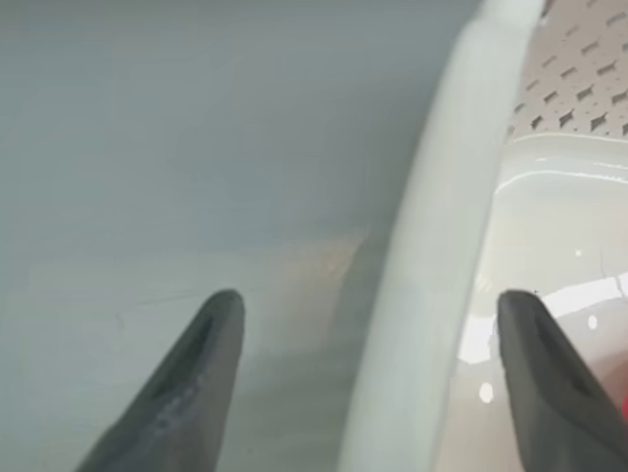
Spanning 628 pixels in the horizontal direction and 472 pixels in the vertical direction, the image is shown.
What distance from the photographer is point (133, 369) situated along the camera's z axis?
222 millimetres

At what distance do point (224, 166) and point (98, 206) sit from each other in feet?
0.144

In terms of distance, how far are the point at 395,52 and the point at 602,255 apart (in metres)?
0.099

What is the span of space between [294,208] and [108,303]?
70mm

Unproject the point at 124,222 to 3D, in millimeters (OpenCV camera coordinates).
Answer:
(-63, -4, 224)

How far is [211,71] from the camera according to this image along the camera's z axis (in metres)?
0.227

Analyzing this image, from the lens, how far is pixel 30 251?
22.3cm

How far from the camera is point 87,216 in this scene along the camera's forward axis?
0.223 meters

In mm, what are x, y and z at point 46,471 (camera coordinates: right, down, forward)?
(-89, 79, 220)

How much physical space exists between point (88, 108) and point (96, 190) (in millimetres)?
28

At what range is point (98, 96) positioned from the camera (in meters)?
0.225

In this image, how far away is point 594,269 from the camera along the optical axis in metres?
0.205

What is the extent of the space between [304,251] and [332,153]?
0.035m

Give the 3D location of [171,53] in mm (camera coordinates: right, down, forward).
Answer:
(-48, -62, 226)

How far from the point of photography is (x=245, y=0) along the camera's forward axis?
0.747 ft

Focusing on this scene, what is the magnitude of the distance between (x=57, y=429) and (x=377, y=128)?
14.8 cm

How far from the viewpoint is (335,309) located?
0.733ft

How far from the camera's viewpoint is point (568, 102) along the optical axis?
17.8 centimetres
